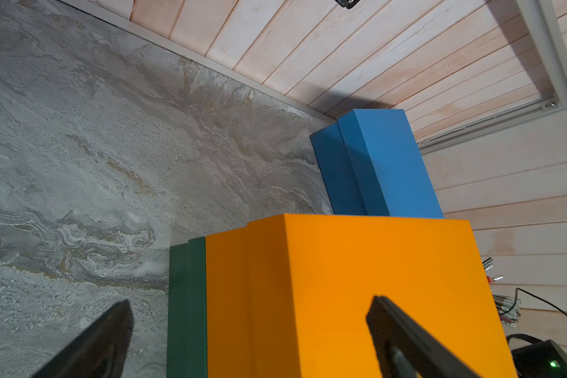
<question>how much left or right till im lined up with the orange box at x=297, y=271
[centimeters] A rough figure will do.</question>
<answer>right by 3</answer>
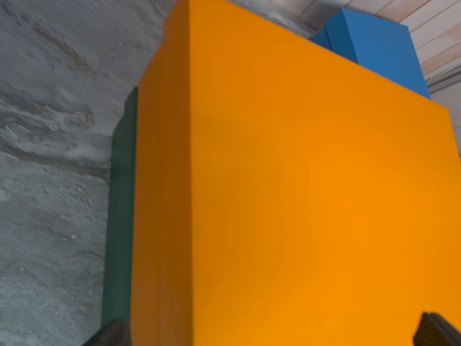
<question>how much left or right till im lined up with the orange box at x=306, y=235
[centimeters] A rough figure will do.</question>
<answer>right by 2</answer>
